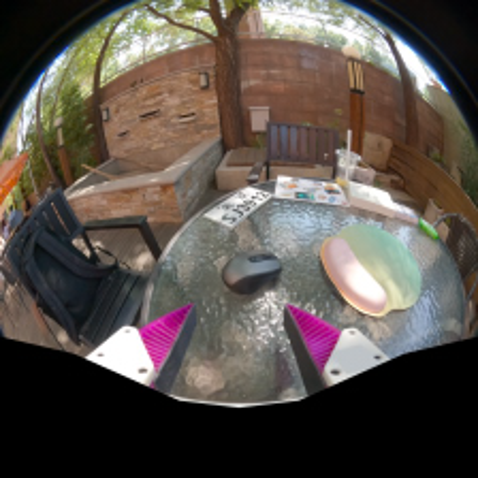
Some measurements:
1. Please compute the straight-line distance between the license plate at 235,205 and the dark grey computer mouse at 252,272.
approx. 232 mm
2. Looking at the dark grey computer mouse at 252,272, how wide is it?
approx. 81 mm
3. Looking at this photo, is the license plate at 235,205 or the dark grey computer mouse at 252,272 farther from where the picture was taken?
the license plate
